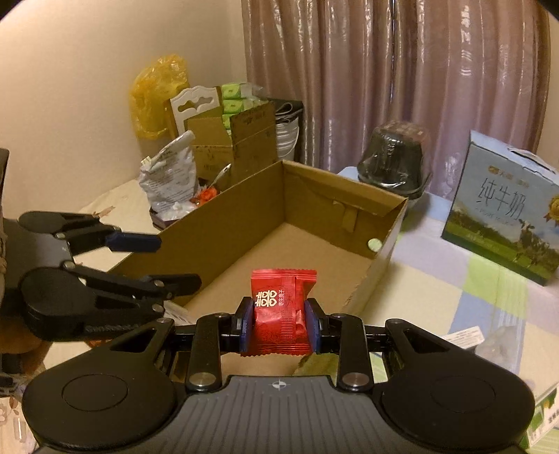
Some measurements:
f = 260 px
### How far from the open cardboard box at [314, 196] is the spot at [333, 68]?
122.5 centimetres

### I need to know: is the spot at [137, 298] over 7 centimetres from the camera? True or false?
true

### how far away is the spot at [171, 114] from the spot at [380, 80]
108.4 centimetres

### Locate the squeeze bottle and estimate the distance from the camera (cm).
not in frame

### Can you see a red candy packet? True or false?
true

